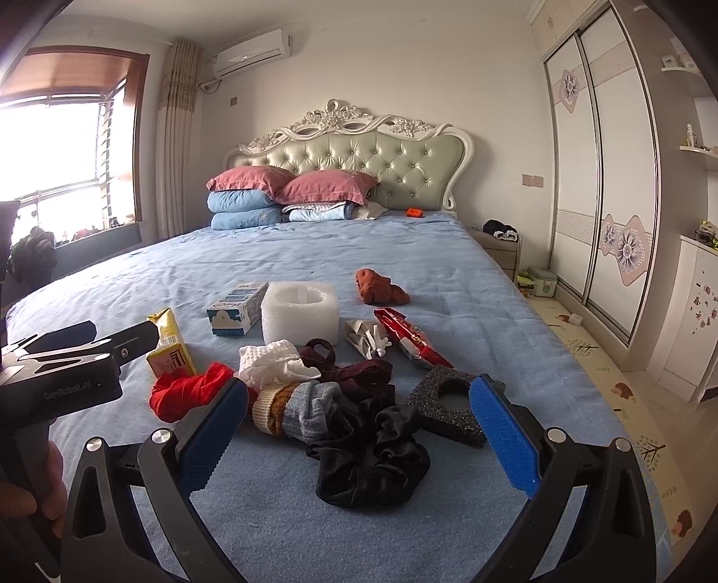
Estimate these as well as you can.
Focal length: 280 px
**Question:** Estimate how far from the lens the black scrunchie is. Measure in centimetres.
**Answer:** Around 15.3 cm.

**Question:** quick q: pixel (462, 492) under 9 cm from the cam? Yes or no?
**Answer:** No.

